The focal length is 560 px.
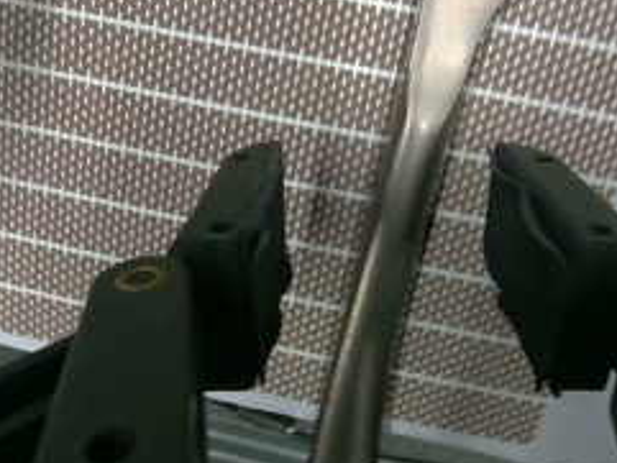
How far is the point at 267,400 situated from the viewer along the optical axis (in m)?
0.137

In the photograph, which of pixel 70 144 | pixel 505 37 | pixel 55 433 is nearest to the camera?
pixel 55 433

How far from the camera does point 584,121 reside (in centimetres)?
10.6

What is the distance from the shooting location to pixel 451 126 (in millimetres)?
110

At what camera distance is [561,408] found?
12.6 cm

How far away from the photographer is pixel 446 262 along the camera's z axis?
0.120 metres

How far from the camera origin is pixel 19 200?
0.130 meters

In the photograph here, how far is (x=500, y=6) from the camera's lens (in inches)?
3.99

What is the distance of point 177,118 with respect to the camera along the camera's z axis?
0.389 feet

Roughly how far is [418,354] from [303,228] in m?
0.040

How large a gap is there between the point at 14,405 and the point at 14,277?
0.258 ft

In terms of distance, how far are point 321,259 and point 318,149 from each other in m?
0.025

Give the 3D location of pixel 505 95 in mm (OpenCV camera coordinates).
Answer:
(39, -27, 107)

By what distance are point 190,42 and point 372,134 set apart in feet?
0.135

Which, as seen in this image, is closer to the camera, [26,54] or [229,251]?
[229,251]

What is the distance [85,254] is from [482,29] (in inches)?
3.91

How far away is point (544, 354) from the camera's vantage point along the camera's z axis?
7.8 centimetres

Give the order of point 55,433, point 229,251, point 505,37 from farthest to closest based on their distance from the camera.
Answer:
point 505,37 > point 229,251 > point 55,433

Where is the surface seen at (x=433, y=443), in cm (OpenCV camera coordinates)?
(3.1, 5.1, 13.4)

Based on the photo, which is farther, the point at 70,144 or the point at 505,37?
the point at 70,144

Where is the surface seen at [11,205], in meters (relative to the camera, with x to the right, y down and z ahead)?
(-0.067, -0.006, 0.131)

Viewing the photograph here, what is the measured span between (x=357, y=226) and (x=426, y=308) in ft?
0.080

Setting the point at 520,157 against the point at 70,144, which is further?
the point at 70,144
